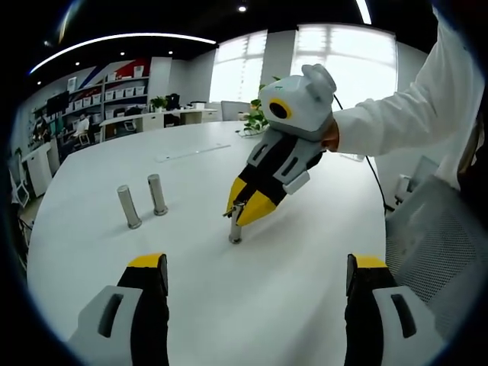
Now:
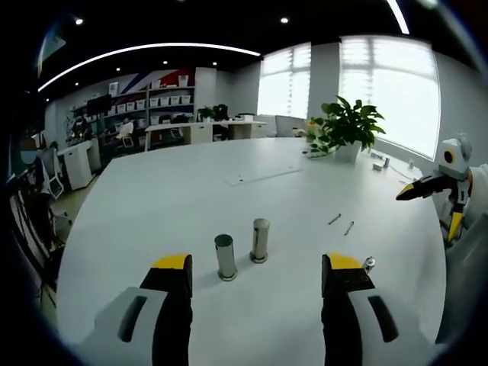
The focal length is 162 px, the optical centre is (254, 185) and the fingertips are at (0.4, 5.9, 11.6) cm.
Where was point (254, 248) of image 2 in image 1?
[155, 205]
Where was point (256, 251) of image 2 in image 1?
[157, 207]
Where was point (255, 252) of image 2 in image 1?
[156, 208]
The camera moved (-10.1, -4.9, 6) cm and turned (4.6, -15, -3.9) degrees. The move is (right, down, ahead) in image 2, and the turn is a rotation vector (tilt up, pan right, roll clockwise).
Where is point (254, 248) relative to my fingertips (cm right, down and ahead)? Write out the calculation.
Same point in image 1: (155, 205)
Lens distortion: too large to triangulate
Depth ≈ 20.3 cm
Right of the camera ≈ 0.0 cm
Down from the camera ≈ 8.2 cm
From the fingertips = (right, down, depth) - fingertips = (0.0, 8.2, 20.3) - (0.4, 5.9, 11.6) = (-0.4, 2.3, 8.7) cm
Between the fingers? no
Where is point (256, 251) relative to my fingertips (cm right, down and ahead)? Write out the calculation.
Same point in image 1: (157, 207)
Lens distortion: too large to triangulate
Depth ≈ 20.3 cm
Right of the camera ≈ 0.3 cm
Down from the camera ≈ 8.7 cm
From the fingertips = (right, down, depth) - fingertips = (0.3, 8.7, 20.3) - (0.4, 5.9, 11.6) = (-0.1, 2.8, 8.7) cm
Between the fingers? no
